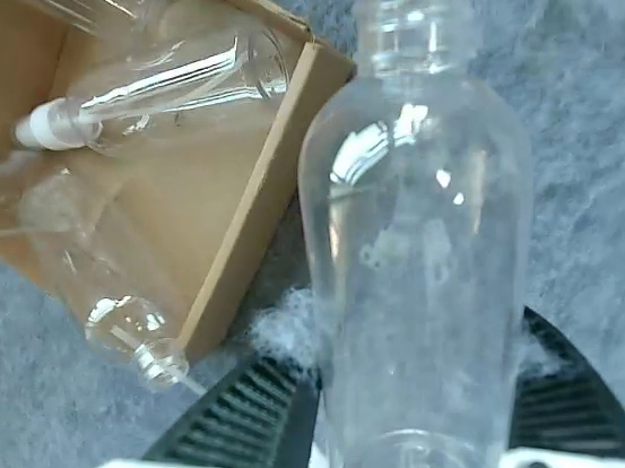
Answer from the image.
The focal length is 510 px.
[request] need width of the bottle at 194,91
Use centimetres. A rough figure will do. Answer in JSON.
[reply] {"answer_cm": 4}
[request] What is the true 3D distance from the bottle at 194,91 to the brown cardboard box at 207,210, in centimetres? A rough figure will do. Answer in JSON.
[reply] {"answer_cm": 5}
